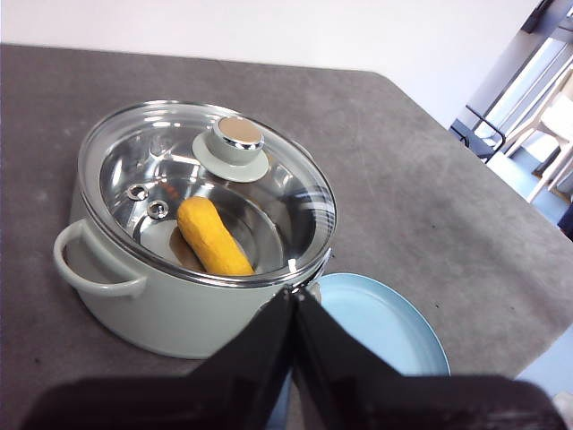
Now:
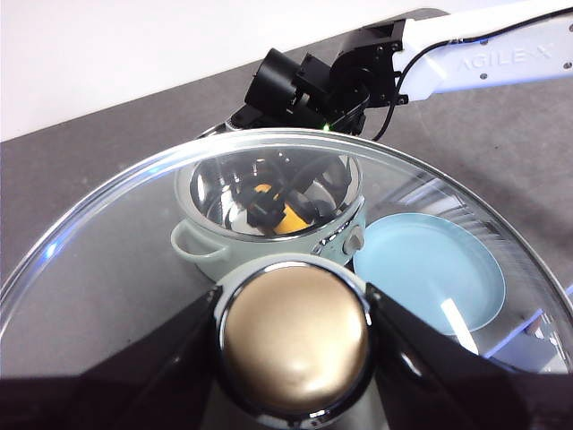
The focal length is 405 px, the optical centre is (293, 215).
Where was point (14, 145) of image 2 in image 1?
out of view
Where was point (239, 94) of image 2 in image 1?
[178, 86]
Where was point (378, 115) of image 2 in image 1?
[327, 159]
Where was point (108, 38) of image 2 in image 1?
out of view
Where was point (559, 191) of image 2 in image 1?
[487, 286]
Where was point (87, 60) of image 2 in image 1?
out of view
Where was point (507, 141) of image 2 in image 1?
[443, 222]
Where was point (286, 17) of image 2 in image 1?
[251, 26]
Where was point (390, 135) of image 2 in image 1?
[337, 184]
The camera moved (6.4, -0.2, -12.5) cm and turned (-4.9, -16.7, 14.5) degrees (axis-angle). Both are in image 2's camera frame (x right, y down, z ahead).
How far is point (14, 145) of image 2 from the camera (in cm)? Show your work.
Match in image 1: out of view, so can't triangulate
Estimated depth ≈ 77.2 cm
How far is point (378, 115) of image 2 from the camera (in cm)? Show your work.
Match in image 1: (327, 159)
Lens distortion: small
Without the rotation = (327, 159) rotated by (4.9, 16.7, -14.5) degrees = (431, 95)
Parallax in x = 431 - 378 = 53 px
Pixels from centre = 431 - 293 = 138 px
Depth = (focal length * move right - pixels from centre * move ahead) / parallax = (405 * 6.4 - 138 * (-12.5)) / 53 = (2592 - (-1725)) / 53 = 4317 / 53 = 81.5 cm
